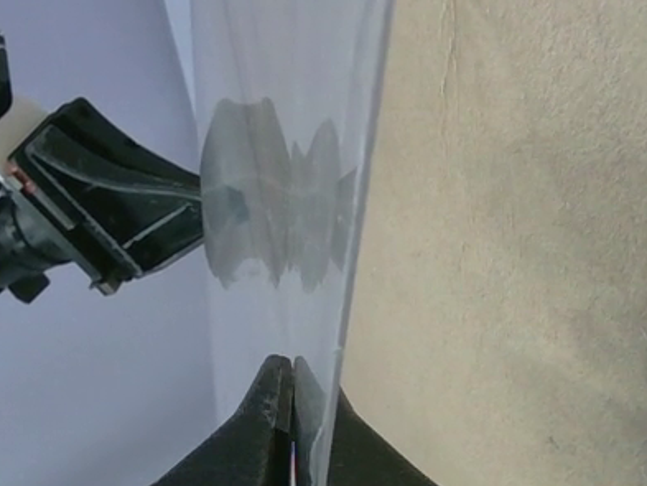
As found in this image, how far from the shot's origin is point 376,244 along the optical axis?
258 mm

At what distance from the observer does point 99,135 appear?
411 millimetres

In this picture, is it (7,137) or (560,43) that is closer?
(560,43)

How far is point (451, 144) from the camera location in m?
0.173

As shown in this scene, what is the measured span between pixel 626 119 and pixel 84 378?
80.0 centimetres

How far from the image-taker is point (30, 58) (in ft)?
2.435

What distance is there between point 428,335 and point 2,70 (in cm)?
28.9

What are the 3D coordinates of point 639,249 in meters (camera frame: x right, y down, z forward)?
(0.050, 0.001, 0.116)

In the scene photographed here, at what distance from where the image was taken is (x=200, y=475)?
82mm

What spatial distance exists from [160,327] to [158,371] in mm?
56

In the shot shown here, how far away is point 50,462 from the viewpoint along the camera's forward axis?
82.8 centimetres

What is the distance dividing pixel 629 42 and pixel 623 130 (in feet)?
0.044

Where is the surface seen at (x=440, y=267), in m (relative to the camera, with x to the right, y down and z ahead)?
(0.033, 0.007, 0.203)

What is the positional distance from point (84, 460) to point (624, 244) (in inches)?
33.02

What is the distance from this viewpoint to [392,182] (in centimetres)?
22.1

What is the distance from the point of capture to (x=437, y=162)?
0.185 m

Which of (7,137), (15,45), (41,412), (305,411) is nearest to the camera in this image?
(305,411)

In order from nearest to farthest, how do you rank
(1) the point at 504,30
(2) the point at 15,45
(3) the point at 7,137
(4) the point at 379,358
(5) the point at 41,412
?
1. (1) the point at 504,30
2. (4) the point at 379,358
3. (3) the point at 7,137
4. (2) the point at 15,45
5. (5) the point at 41,412

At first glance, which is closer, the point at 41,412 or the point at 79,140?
the point at 79,140

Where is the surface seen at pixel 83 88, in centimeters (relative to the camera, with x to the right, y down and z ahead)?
(-25.5, -16.2, 76.0)

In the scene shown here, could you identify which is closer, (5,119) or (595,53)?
(595,53)

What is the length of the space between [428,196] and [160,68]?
64.0cm

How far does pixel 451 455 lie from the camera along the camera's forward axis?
0.776ft
